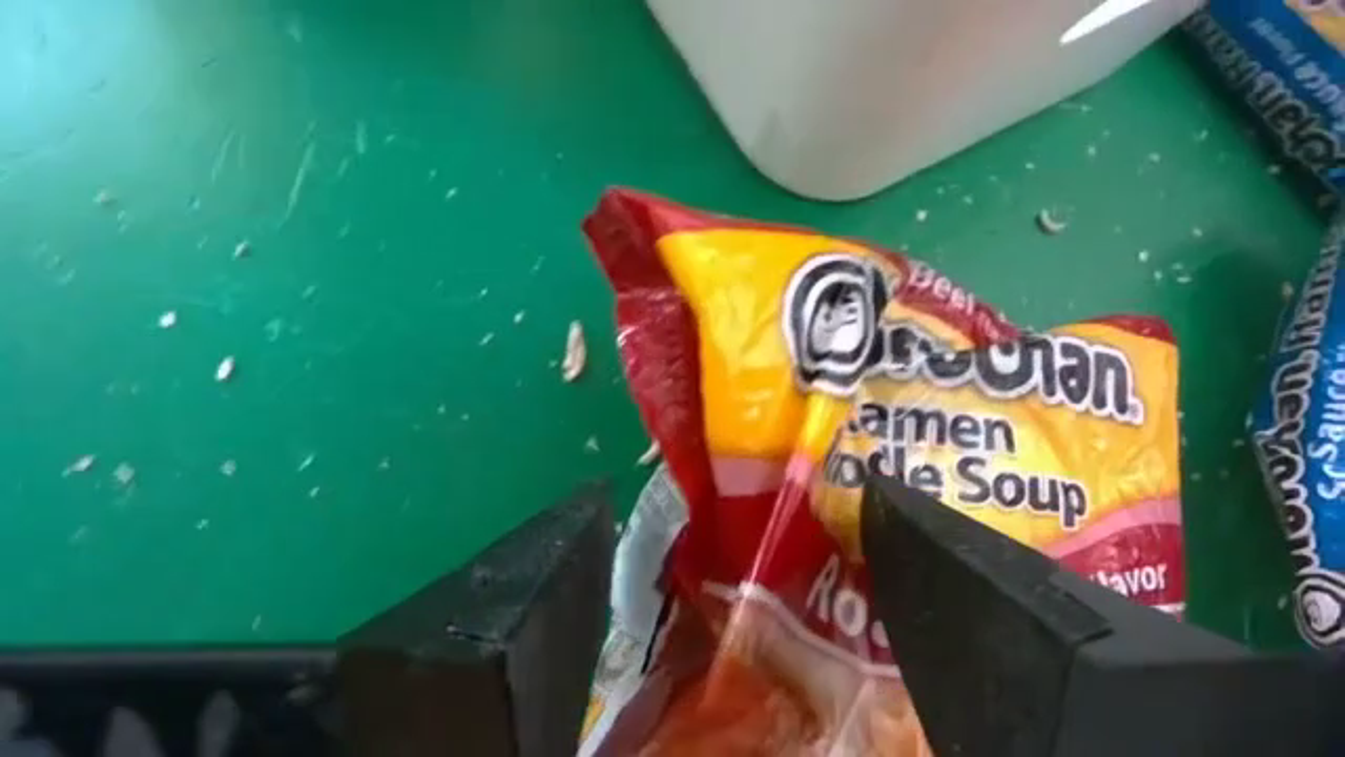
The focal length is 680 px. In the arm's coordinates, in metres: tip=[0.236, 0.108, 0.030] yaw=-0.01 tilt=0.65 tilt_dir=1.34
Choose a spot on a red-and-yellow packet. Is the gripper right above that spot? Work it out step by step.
Red-and-yellow packet: at (829, 371)
Spot straight below the gripper: (741, 503)
Gap right in the image ~ 0.008 m
Gap up in the image ~ 0.016 m
Image right, in the arm's axes = (cos(yaw), sin(yaw)) = (cos(-0.01), sin(-0.01)) = (1.000, -0.010)
Image up, in the arm's axes = (-sin(yaw), cos(yaw)) = (0.010, 1.000)
Move = gap right * image right + gap up * image up = 0.008 * (1.000, -0.010) + 0.016 * (0.010, 1.000) = (0.008, 0.016) m
Target = tip + move = (0.236, 0.108) + (0.008, 0.016) = (0.244, 0.124) m
Distance to move = sqrt(0.008**2 + 0.016**2) = 0.018 m
Lined up (within 0.02 m)? 0.018 < 0.02, so yes
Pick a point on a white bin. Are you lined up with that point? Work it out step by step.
White bin: at (856, 85)
Spot straight below the gripper: (741, 503)
Gap right in the image ~ 0.020 m
Gap up in the image ~ 0.073 m
Image right, in the arm's axes = (cos(yaw), sin(yaw)) = (cos(-0.01), sin(-0.01)) = (1.000, -0.010)
Image up, in the arm's axes = (-sin(yaw), cos(yaw)) = (0.010, 1.000)
Move = gap right * image right + gap up * image up = 0.020 * (1.000, -0.010) + 0.073 * (0.010, 1.000) = (0.021, 0.073) m
Target = tip + move = (0.236, 0.108) + (0.021, 0.073) = (0.257, 0.181) m
Distance to move = sqrt(0.021**2 + 0.073**2) = 0.076 m
Lined up (within 0.02 m)? 0.076 >= 0.02, so no
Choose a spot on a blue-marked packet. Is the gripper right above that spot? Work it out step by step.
Blue-marked packet: at (1272, 41)
Spot straight below the gripper: (741, 503)
Gap right in the image ~ 0.147 m
Gap up in the image ~ 0.122 m
Image right, in the arm's axes = (cos(yaw), sin(yaw)) = (cos(-0.01), sin(-0.01)) = (1.000, -0.010)
Image up, in the arm's axes = (-sin(yaw), cos(yaw)) = (0.010, 1.000)
Move = gap right * image right + gap up * image up = 0.147 * (1.000, -0.010) + 0.122 * (0.010, 1.000) = (0.148, 0.121) m
Target = tip + move = (0.236, 0.108) + (0.148, 0.121) = (0.384, 0.229) m
Distance to move = sqrt(0.148**2 + 0.121**2) = 0.191 m
Lined up (within 0.02 m)? 0.191 >= 0.02, so no
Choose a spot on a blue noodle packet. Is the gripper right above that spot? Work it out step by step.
Blue noodle packet: at (1295, 419)
Spot straight below the gripper: (741, 503)
Gap right in the image ~ 0.122 m
Gap up in the image ~ 0.020 m
Image right, in the arm's axes = (cos(yaw), sin(yaw)) = (cos(-0.01), sin(-0.01)) = (1.000, -0.010)
Image up, in the arm's axes = (-sin(yaw), cos(yaw)) = (0.010, 1.000)
Move = gap right * image right + gap up * image up = 0.122 * (1.000, -0.010) + 0.020 * (0.010, 1.000) = (0.122, 0.019) m
Target = tip + move = (0.236, 0.108) + (0.122, 0.019) = (0.358, 0.127) m
Distance to move = sqrt(0.122**2 + 0.019**2) = 0.123 m
Lined up (within 0.02 m)? 0.123 >= 0.02, so no
